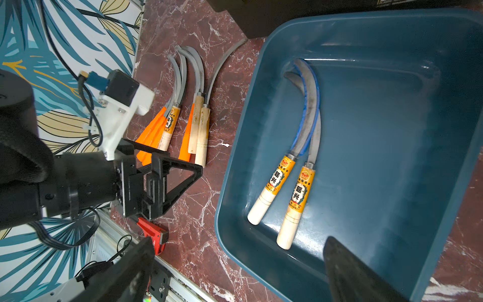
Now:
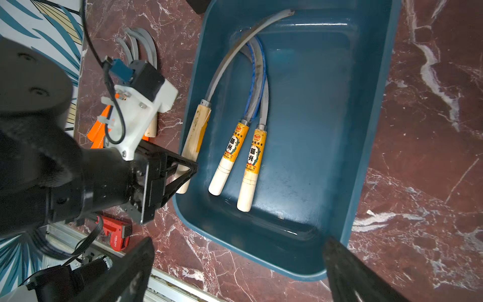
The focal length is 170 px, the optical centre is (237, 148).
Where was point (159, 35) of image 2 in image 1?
[208, 55]
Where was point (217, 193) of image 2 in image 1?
[256, 223]
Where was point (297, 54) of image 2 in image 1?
[356, 93]
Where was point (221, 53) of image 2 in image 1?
[272, 83]
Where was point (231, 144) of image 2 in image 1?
[275, 177]
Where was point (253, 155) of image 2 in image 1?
[299, 193]
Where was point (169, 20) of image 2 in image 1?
[219, 41]
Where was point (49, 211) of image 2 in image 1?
moved
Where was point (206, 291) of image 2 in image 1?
out of view
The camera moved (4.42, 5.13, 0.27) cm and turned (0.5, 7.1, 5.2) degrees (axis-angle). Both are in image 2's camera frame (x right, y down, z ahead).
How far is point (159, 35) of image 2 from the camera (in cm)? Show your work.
Match in image 1: (208, 55)
Lens distortion: small, but non-square pixels can throw off triangulation
Estimated depth ≈ 40.4 cm
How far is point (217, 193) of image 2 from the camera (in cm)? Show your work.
Match in image 1: (256, 223)
Lens distortion: small, but non-square pixels can throw off triangulation
Estimated depth ≈ 30.4 cm
